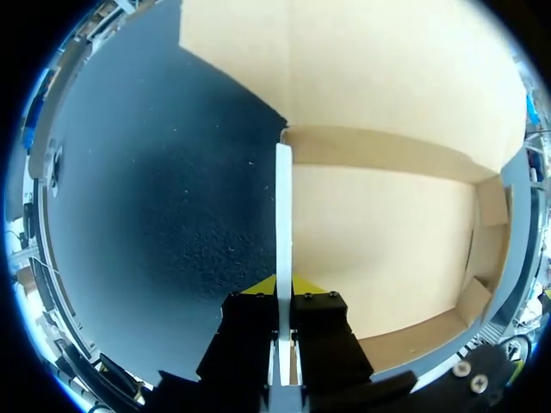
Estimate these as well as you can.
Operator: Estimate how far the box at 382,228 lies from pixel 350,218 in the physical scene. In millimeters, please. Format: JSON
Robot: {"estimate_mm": 23}
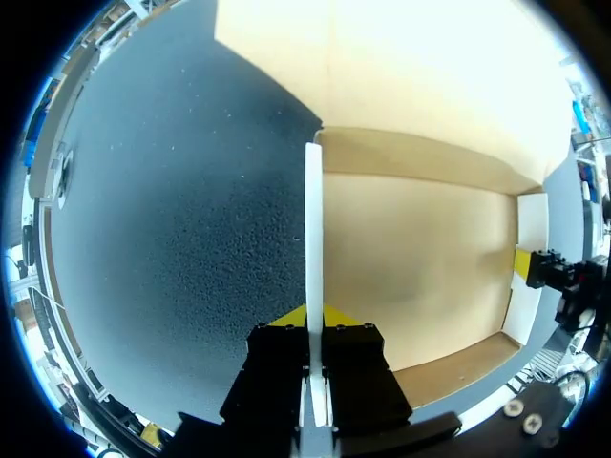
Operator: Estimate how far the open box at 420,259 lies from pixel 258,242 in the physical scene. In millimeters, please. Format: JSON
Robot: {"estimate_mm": 95}
